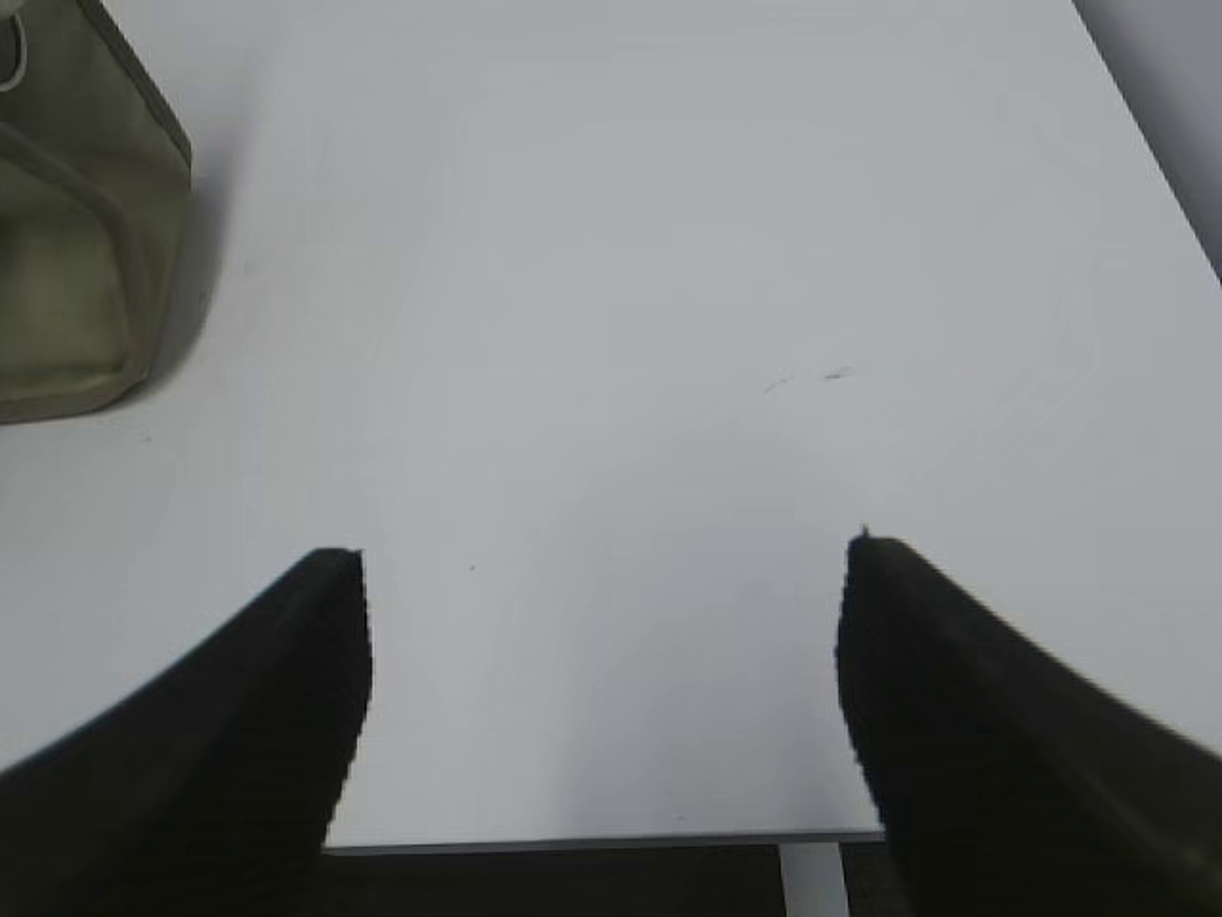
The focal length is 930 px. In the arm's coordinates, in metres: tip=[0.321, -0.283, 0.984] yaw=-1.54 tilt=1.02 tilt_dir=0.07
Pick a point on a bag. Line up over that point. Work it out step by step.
Bag: pixel (77, 249)
Spot straight below the gripper: (642, 885)
Offset right in the picture ~ -0.217 m
Offset up in the picture ~ 0.230 m
Picture right, in the arm's axes = (cos(yaw), sin(yaw)) = (cos(-1.54), sin(-1.54)) = (0.031, -1.000)
Picture up, in the arm's axes = (-sin(yaw), cos(yaw)) = (1.000, 0.031)
Move = offset right * picture right + offset up * picture up = -0.217 * (0.031, -1.000) + 0.230 * (1.000, 0.031) = (0.223, 0.224) m
New position = tip + move = (0.321, -0.283) + (0.223, 0.224) = (0.544, -0.059) m
Distance to move = sqrt(0.223**2 + 0.224**2) = 0.316 m
Lined up to begin with (within 0.02 m)? 0.316 >= 0.02, so no
